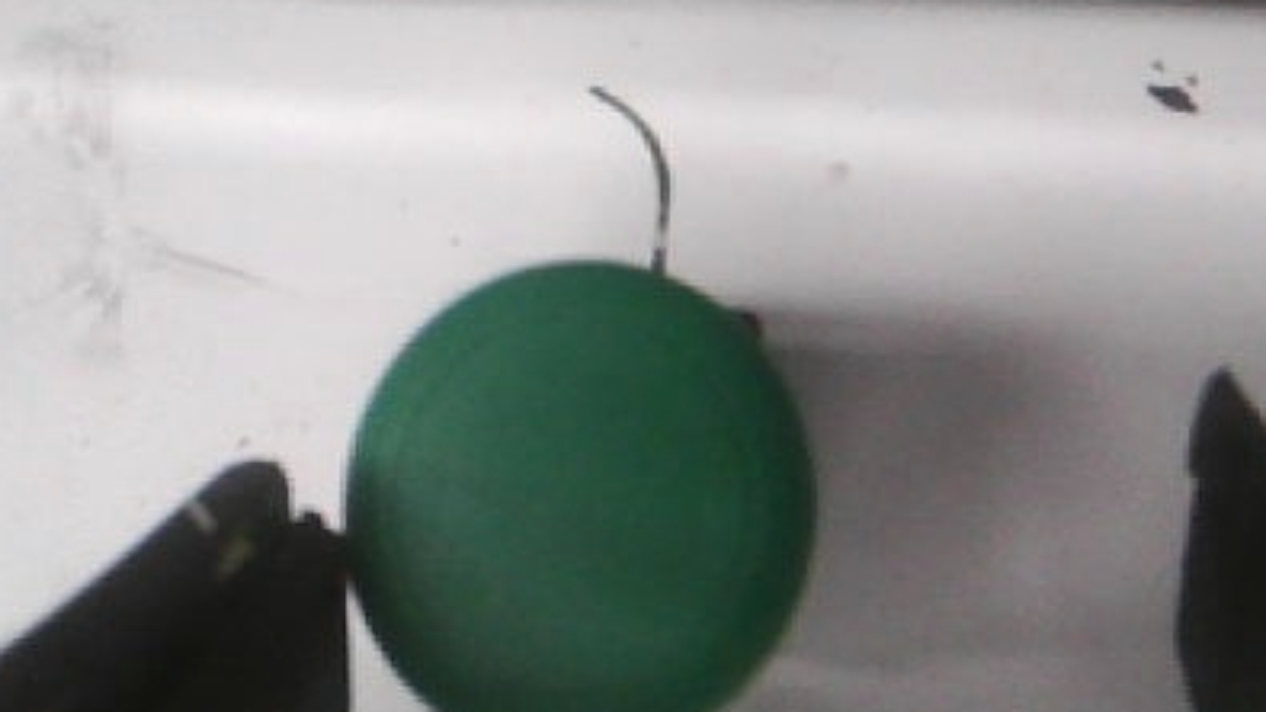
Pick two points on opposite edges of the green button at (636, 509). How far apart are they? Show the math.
Physical span ≈ 3.8 cm
Opposite edges: (347, 509), (812, 509)
Apparent span = 812 - 347 = 465 px
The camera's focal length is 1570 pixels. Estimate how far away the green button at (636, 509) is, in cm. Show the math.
Distance = focal length × physical span / apparent span = 1570 × 3.8 / 465 = 12.8 cm
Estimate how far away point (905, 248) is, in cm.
20.8
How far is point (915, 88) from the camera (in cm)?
21.3
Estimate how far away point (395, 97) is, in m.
0.214
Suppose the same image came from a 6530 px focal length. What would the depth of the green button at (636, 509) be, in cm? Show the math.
Distance = focal length × physical span / apparent span = 6530 × 3.8 / 465 = 53.4 cm
